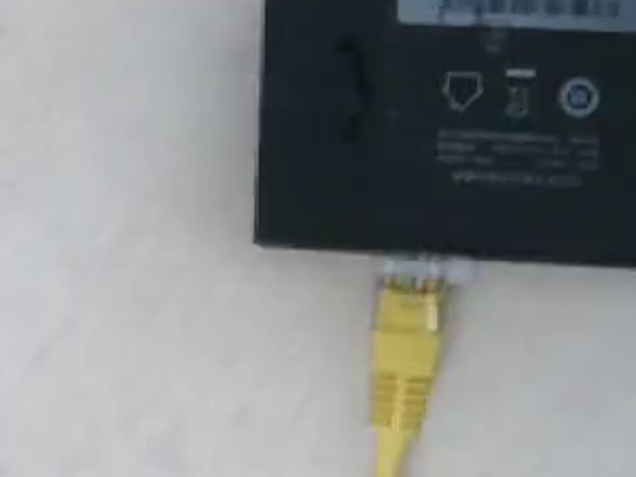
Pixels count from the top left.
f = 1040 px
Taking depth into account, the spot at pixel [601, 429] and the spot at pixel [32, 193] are 11.1 centimetres apart.
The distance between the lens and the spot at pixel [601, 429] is 19.2 centimetres.
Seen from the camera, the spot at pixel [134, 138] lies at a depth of 19.0 centimetres.
